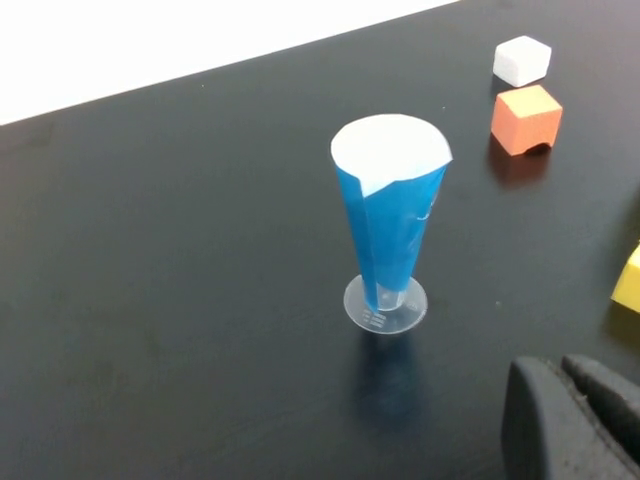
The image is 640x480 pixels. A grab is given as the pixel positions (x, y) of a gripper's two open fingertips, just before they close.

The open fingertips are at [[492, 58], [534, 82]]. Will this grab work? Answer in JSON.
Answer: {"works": true}

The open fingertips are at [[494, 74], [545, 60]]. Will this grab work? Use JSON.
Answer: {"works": true}

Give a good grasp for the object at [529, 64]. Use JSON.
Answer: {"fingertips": [[490, 52], [541, 88]]}

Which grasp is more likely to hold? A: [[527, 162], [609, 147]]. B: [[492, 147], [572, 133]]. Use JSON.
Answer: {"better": "B", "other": "misses"}

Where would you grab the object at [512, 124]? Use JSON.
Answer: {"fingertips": [[489, 143], [562, 122]]}

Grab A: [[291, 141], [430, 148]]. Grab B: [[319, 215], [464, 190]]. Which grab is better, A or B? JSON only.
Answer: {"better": "B", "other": "slips"}

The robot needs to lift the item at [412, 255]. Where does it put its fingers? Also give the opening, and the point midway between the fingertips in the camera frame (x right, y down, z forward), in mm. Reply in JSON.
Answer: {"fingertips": [[313, 188], [466, 194]], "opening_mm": 81, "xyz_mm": [36, -29, 324]}

